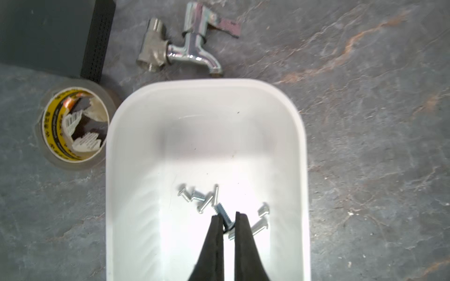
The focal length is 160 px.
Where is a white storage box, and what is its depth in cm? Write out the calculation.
Location: (302, 150)
Endpoints: (106, 179), (307, 179)
Size in the image = 307 − 106 = 201 px
True size ≈ 16.2 cm
Depth = focal length × true size / size in the image = 160 × 16.2 / 201 = 12.9 cm
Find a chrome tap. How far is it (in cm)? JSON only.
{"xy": [192, 49], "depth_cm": 17.5}
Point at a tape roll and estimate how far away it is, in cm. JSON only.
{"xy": [72, 124], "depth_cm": 18.6}
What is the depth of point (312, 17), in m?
0.191
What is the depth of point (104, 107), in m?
0.178
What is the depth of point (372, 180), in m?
0.184
